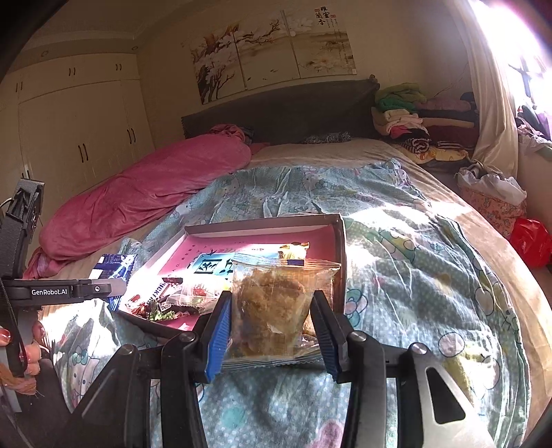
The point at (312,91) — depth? 162.9 centimetres
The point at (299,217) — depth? 33.2 centimetres
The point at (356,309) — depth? 19.7 centimetres
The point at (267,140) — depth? 196.0 centimetres
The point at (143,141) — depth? 225.9 centimetres
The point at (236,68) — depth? 175.4 centimetres
